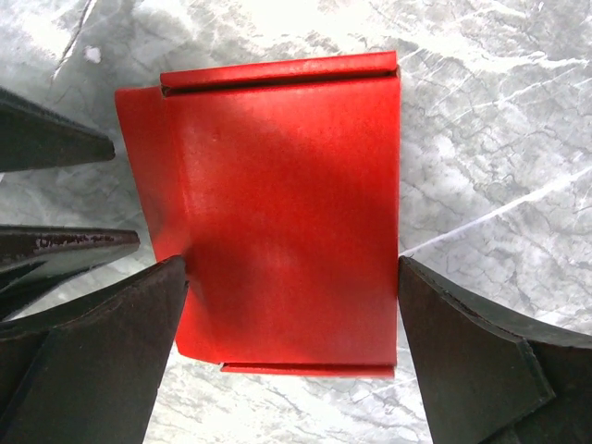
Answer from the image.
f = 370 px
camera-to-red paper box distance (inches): 5.1
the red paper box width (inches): 3.9
